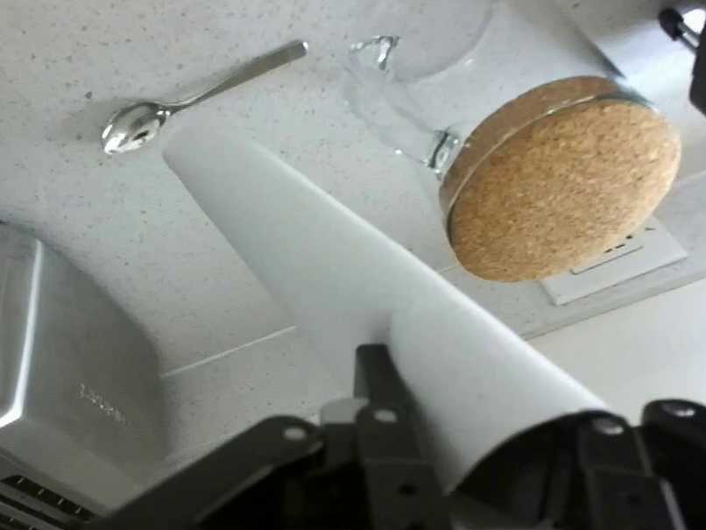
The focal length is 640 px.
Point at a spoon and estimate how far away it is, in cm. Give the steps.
Location: (139, 119)
Edges: (102, 141), (304, 41)
Span in pixels = √((304 − 102)² + (141 − 41)²) = 225 px
Physical span ≈ 15.9 cm
Depth = focal length × physical span / span in pixels = 640 × 15.9 / 225 = 45.2 cm
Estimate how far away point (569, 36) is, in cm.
36.1
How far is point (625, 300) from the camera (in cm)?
60.8
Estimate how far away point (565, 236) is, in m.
0.336
